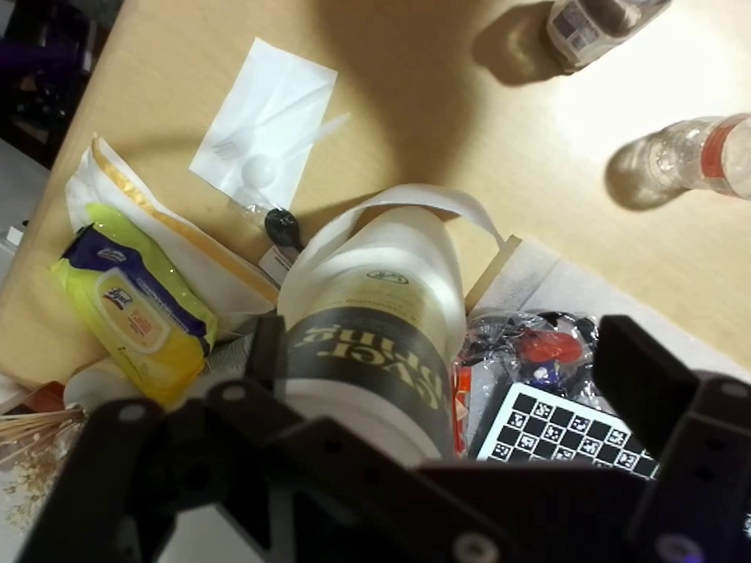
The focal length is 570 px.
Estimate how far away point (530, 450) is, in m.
0.605
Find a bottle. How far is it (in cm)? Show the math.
Location: (749, 155)
Edge pixels: (736, 115), (736, 196)
Span in pixels = 196 − 115 = 81 px
True span ≈ 6.1 cm
Depth = focal length × true span ÷ span in pixels = 570 × 6.1 ÷ 81 = 42.9 cm
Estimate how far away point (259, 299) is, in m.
0.659
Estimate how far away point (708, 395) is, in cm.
11.6
